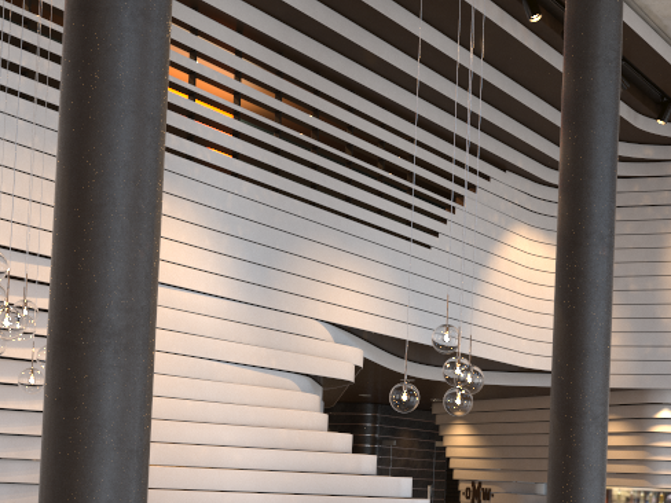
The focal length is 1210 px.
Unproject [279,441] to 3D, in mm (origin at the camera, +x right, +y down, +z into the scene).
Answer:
(-463, 1578, 9982)

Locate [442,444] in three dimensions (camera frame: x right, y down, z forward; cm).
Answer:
(179, 323, 2013)

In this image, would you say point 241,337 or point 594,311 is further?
point 241,337

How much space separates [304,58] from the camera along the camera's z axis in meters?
11.5

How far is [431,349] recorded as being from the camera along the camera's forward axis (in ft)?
44.9

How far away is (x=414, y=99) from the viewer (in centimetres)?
1293

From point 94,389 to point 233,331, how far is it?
6290 mm

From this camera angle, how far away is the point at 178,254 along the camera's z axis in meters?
9.81

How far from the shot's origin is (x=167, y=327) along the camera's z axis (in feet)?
31.6

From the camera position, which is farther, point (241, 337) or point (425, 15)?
point (425, 15)

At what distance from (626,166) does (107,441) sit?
41.7 ft

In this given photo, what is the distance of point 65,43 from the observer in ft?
14.3

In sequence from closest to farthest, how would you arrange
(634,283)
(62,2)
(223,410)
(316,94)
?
(62,2), (223,410), (316,94), (634,283)

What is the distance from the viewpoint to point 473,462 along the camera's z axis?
19.1 metres

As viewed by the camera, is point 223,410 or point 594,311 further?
point 223,410

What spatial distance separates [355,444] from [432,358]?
6.52m

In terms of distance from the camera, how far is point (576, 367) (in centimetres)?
776

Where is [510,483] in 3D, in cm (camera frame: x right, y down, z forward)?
(271, 356, 1846)

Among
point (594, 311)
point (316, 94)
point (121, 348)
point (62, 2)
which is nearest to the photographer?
point (121, 348)

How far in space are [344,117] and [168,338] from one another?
3467mm

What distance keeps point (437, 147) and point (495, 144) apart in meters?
1.06

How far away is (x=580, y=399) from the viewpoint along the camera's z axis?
25.3ft

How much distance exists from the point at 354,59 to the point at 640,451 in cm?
703
